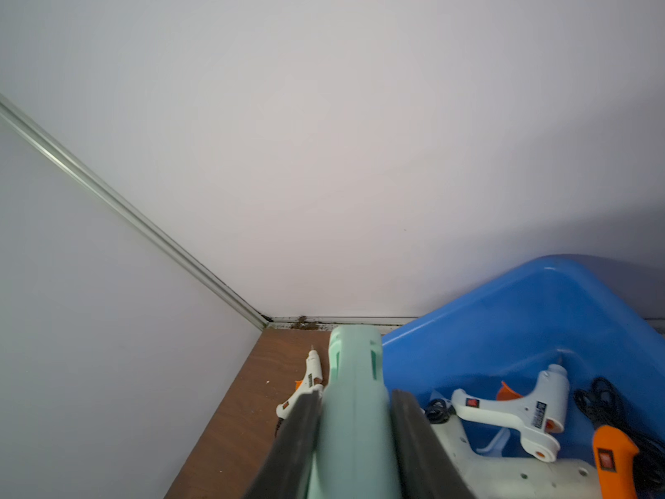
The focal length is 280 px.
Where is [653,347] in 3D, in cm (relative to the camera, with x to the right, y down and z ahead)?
(25.4, 7.2, 21.0)

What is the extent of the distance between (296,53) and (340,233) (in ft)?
0.72

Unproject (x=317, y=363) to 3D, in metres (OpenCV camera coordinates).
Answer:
(-0.030, 0.231, 0.607)

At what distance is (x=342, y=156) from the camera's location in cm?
31.3

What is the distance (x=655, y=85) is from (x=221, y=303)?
2.946 feet

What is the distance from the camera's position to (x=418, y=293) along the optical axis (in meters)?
0.43

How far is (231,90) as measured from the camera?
0.32 metres

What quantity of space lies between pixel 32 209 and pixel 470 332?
0.85 m

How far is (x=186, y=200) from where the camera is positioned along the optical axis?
1.801 feet

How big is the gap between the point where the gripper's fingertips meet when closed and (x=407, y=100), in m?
0.23

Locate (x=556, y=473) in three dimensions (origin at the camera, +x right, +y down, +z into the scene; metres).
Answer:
(0.208, 0.194, 0.250)

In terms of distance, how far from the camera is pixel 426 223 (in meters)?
0.33

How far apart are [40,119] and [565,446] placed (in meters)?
0.95

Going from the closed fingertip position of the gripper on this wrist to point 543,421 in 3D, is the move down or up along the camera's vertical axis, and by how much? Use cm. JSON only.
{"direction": "down", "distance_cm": 11.2}

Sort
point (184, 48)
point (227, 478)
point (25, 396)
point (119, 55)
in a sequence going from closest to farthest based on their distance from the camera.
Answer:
point (227, 478) < point (184, 48) < point (119, 55) < point (25, 396)

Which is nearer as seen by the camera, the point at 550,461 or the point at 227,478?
the point at 227,478

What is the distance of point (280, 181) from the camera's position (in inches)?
15.38

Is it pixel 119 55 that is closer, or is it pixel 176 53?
pixel 176 53

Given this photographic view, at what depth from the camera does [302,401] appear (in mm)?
90

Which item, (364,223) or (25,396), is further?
(25,396)

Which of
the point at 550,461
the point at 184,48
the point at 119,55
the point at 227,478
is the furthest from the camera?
the point at 119,55

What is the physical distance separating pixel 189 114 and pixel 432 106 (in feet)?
1.02

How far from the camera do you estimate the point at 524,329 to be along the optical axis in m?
0.32

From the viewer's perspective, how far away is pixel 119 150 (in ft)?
1.71

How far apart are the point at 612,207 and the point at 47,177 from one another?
36.85 inches

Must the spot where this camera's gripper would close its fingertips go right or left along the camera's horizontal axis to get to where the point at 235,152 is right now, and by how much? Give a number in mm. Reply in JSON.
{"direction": "left", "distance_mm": 137}

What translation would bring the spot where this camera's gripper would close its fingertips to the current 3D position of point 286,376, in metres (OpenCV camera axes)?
(-0.115, 0.239, 0.593)
